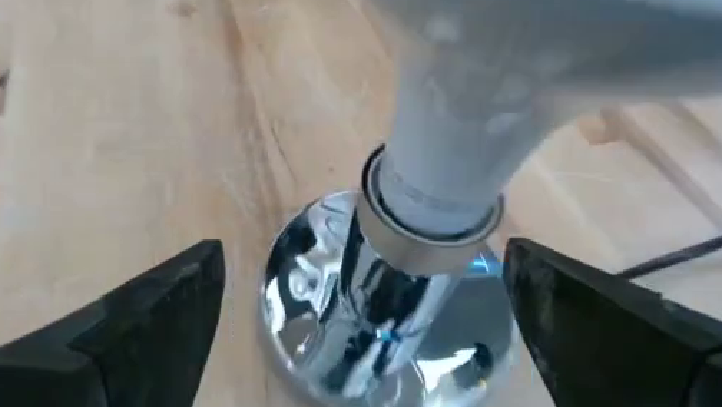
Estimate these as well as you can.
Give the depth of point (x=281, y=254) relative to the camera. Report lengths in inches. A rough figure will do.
7 inches.

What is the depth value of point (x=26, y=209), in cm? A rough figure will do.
Its depth is about 19 centimetres.

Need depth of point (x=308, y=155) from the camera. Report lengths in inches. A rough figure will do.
I'd say 9 inches.

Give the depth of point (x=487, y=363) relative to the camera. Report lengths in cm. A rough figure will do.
Maybe 17 centimetres.

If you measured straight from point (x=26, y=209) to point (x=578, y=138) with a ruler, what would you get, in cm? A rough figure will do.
~28 centimetres

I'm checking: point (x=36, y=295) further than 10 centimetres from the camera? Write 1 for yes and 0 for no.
1

